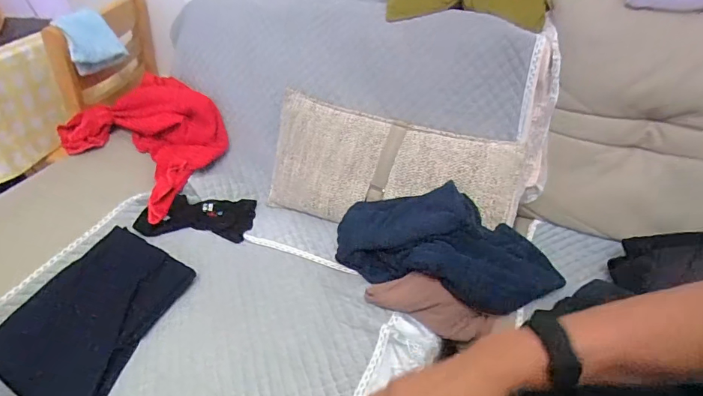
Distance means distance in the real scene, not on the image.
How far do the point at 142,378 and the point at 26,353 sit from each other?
0.258 metres

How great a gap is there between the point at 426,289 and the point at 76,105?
121.8cm

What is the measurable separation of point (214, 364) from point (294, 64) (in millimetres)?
799

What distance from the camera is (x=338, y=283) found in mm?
961

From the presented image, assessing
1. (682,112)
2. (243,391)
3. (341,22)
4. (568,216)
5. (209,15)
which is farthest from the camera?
(209,15)

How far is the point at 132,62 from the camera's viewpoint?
1.731m

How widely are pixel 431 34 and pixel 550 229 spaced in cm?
55.9

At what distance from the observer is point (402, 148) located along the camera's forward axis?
101.9cm

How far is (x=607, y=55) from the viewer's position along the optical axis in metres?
0.946

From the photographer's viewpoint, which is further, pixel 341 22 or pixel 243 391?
pixel 341 22

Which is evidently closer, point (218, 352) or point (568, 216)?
point (218, 352)

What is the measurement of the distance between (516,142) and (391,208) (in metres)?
0.344

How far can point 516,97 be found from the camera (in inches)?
39.85

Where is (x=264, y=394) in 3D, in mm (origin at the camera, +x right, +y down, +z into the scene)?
(-154, 348, 760)

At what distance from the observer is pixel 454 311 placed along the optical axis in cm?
85.9

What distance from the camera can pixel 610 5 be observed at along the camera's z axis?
938mm

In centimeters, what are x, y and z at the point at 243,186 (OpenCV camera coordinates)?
(-31.5, -3.4, 125.0)

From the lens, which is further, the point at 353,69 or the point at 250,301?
the point at 353,69

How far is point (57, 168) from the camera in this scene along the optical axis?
3.974 ft

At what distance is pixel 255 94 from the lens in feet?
4.114

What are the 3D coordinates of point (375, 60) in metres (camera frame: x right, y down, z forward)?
(0.061, -0.355, 1.109)

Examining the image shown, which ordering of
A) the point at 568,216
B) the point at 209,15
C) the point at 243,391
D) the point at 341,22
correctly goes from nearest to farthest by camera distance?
the point at 243,391 → the point at 568,216 → the point at 341,22 → the point at 209,15

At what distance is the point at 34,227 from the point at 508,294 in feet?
3.873
